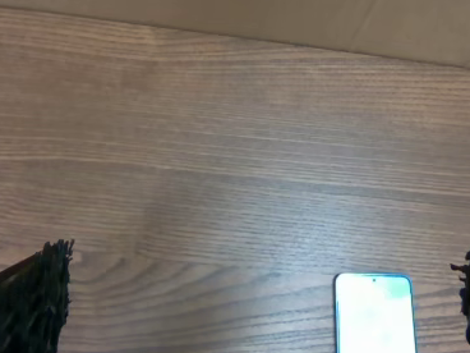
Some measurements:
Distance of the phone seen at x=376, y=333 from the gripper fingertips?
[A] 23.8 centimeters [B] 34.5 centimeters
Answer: B
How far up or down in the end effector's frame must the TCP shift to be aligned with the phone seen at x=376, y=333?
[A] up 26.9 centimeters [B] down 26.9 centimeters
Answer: B
